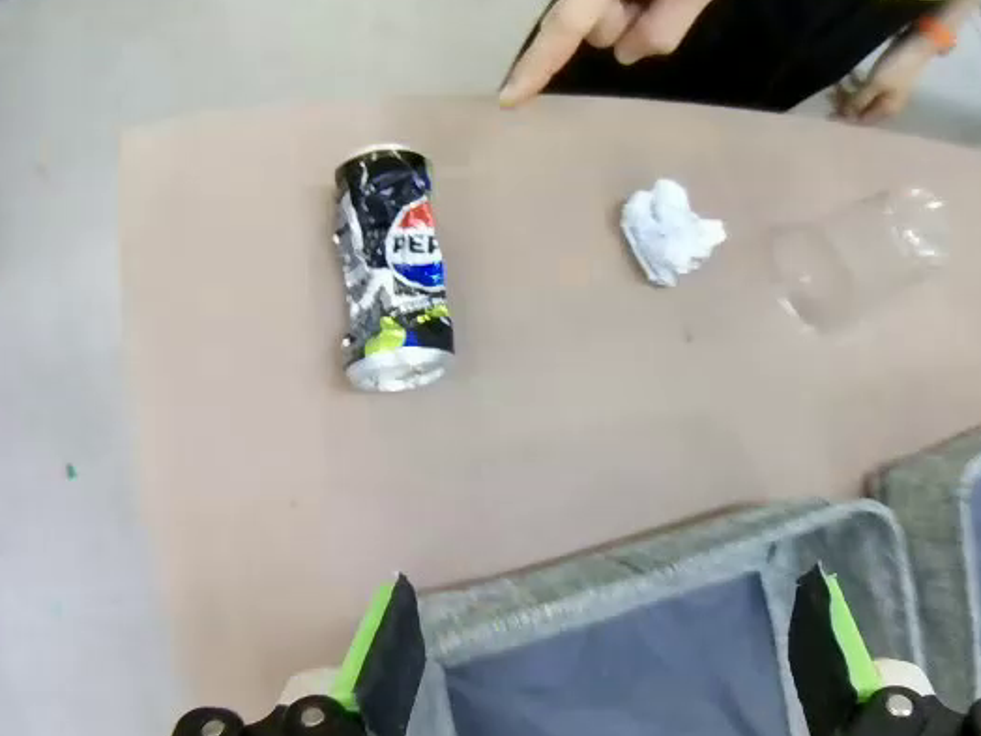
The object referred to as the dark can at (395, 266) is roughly 12.3 cm long.
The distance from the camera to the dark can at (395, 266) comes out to 30.8 cm.
